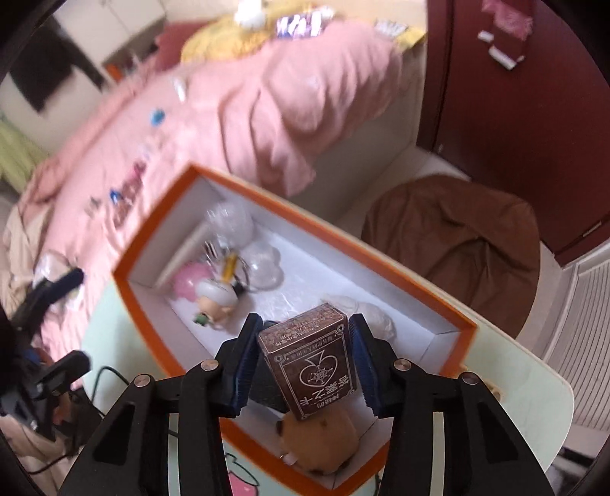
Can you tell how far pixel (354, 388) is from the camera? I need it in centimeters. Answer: 11.9 centimetres.
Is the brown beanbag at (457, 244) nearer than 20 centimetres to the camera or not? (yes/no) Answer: No.
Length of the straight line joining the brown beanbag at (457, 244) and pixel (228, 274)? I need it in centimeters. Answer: 48.7 centimetres.
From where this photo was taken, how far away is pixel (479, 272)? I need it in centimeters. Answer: 42.5 centimetres.
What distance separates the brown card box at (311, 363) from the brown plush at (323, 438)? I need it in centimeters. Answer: 5.7 centimetres.
